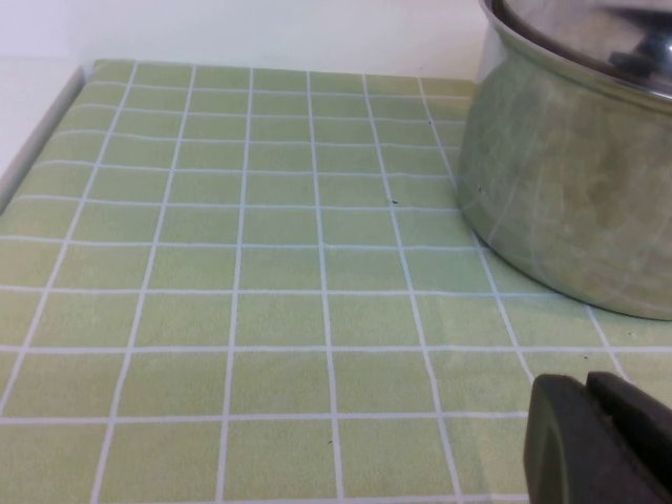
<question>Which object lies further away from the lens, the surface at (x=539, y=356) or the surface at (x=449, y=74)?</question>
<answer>surface at (x=449, y=74)</answer>
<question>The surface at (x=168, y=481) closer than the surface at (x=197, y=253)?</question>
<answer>yes</answer>
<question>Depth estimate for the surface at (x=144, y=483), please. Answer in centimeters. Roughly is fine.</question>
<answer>26</answer>
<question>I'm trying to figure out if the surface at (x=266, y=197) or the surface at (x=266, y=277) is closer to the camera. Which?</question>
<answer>surface at (x=266, y=277)</answer>
